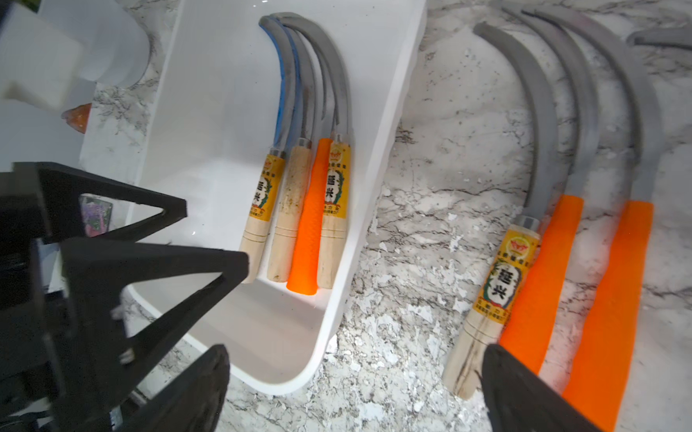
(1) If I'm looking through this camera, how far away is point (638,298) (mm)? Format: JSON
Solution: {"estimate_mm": 172}
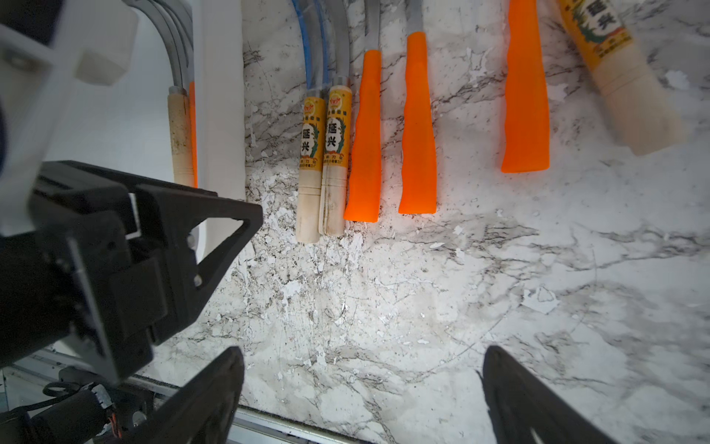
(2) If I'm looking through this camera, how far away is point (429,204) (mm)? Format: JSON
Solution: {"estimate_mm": 210}
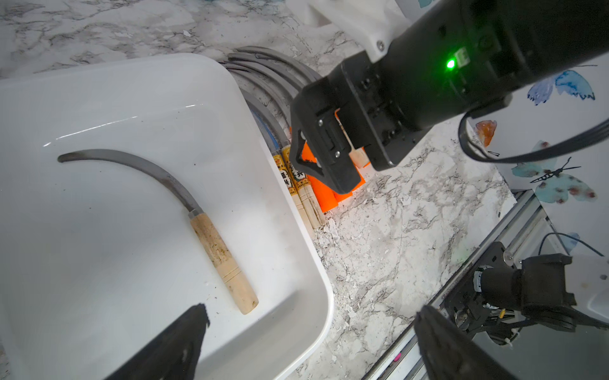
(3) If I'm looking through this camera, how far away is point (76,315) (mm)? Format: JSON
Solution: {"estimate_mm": 223}
